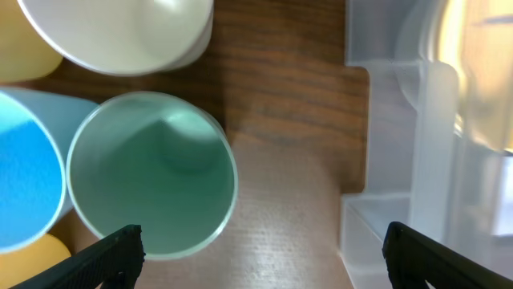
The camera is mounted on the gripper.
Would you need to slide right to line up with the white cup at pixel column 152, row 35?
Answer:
no
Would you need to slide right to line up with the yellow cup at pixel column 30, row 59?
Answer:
no
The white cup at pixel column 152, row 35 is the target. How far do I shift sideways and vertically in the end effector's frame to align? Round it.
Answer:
left: 7 centimeters, up: 6 centimeters
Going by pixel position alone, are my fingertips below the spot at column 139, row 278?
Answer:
no
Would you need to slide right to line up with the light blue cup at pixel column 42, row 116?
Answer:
no
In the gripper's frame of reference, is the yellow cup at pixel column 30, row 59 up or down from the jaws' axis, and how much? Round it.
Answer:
up: 5 centimeters
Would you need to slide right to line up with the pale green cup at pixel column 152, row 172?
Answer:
no
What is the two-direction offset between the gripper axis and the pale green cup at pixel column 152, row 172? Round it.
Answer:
left: 7 centimeters, down: 2 centimeters
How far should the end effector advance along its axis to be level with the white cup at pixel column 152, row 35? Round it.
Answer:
12 centimeters
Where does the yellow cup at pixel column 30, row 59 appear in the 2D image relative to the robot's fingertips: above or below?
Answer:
above
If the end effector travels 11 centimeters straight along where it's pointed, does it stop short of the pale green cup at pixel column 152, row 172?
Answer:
no
